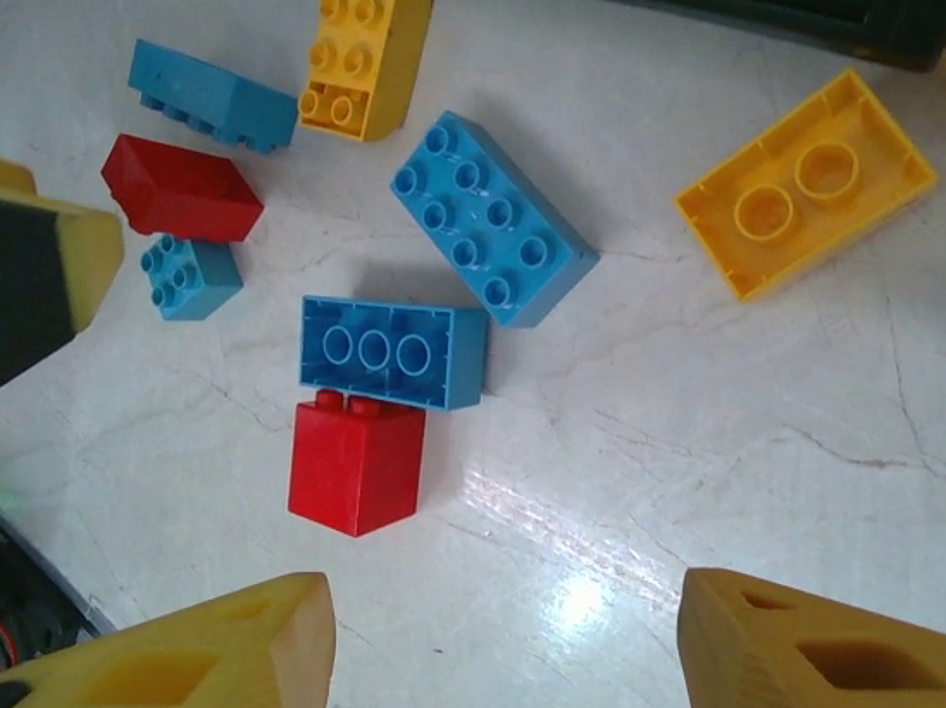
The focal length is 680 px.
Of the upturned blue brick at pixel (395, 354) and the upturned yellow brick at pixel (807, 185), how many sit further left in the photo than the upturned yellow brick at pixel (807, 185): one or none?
One
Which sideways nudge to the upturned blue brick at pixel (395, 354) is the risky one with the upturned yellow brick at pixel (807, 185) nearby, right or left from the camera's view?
Right
